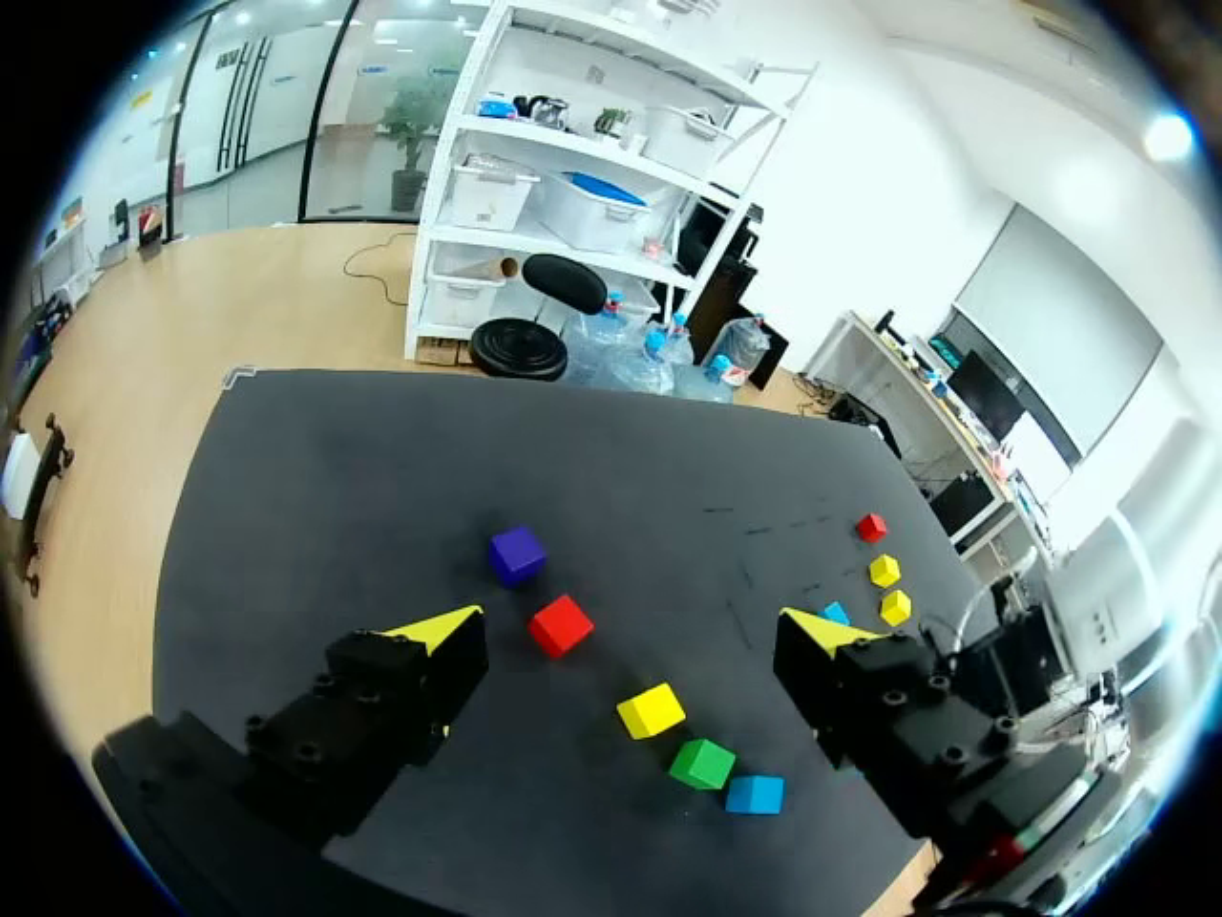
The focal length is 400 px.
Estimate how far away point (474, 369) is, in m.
1.51
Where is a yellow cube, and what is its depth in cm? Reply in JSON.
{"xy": [652, 711], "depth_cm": 22.8}
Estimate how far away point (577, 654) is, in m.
0.27
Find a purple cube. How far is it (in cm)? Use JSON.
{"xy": [516, 554], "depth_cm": 26.9}
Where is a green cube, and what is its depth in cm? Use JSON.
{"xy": [701, 765], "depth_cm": 21.1}
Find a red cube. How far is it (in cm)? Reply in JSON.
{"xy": [562, 625], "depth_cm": 24.8}
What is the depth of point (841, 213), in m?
1.81
